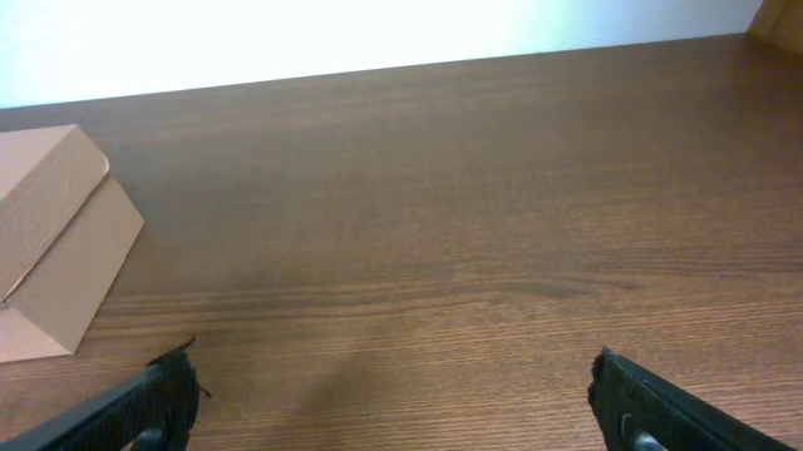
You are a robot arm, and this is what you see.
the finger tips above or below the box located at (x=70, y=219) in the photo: Below.
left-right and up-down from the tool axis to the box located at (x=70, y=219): 22.8 cm left, then 4.2 cm down.
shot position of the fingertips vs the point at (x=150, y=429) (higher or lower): Higher.
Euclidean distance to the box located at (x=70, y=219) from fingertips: 29.4 cm.
